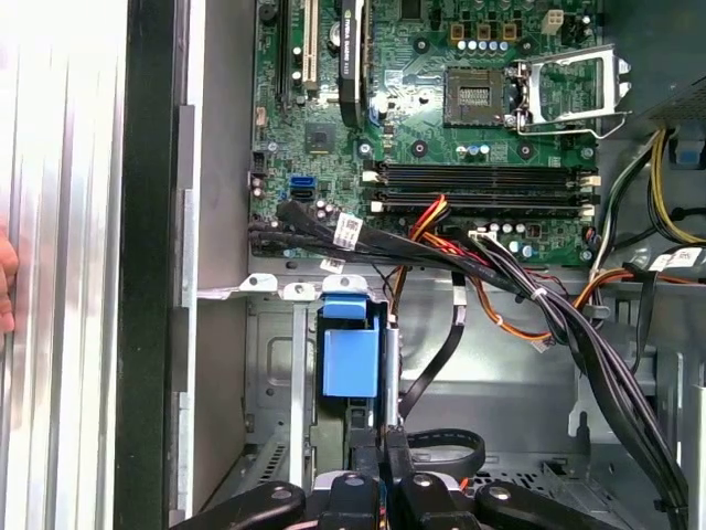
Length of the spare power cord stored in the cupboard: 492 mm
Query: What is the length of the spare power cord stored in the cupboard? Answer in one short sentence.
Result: The spare power cord is 492 mm long.
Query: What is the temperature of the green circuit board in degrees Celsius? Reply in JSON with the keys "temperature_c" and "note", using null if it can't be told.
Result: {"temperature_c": null, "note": "The temperature can't be told from a photo."}
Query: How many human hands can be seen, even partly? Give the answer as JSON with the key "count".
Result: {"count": 1}
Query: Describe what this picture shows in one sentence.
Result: It shows the inside of an open desktop computer case, with a green circuit board at the top, bundled cables across the middle and black gripper parts at the bottom edge.
Query: whats closer to the camera the point at pixel (350, 358) or the surface at (276, 186)
Tell me briefly.
Result: Going with the point at pixel (350, 358).
